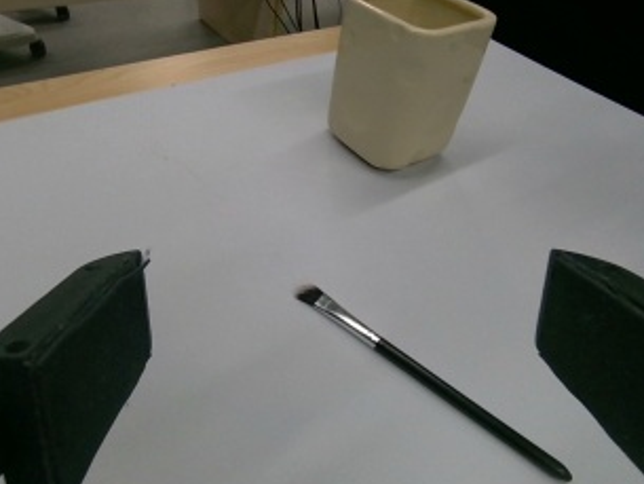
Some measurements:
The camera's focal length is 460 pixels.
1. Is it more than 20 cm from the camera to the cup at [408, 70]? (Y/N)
Y
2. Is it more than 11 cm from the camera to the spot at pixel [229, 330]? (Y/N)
Y
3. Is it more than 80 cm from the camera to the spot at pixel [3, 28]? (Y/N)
Y
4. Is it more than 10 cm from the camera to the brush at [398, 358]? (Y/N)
Y
